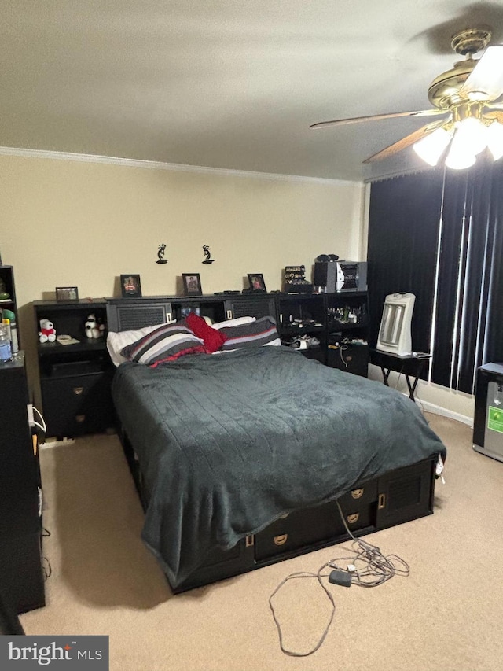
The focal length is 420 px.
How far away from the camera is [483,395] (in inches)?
125

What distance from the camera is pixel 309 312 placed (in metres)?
4.61

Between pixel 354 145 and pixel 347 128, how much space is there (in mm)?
459

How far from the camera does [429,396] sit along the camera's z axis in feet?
13.7

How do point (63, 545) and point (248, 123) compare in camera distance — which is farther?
point (248, 123)

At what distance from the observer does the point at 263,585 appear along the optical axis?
76.4 inches

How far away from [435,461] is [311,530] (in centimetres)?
83

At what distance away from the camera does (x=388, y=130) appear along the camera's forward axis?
297cm

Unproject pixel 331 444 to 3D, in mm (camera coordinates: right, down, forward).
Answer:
(394, 535, 2084)

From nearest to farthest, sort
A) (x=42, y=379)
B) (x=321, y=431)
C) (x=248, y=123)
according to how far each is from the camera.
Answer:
1. (x=321, y=431)
2. (x=248, y=123)
3. (x=42, y=379)

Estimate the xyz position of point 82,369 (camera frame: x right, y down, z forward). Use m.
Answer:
(-1.42, 0.28, 3.55)

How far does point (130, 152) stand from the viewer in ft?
11.5

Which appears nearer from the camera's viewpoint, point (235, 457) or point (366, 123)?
point (235, 457)

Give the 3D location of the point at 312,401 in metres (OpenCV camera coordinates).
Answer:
(0.34, 0.37, 2.38)

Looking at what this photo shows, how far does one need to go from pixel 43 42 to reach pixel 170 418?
1762mm

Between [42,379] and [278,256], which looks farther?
[278,256]

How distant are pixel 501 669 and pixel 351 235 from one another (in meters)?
4.18

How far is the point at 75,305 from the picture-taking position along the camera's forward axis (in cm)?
336

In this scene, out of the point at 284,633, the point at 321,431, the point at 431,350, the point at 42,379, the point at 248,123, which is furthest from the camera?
the point at 431,350

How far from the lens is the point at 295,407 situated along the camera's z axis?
229 cm

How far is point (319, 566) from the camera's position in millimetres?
2062

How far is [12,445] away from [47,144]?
2541 mm

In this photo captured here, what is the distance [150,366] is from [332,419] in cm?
158
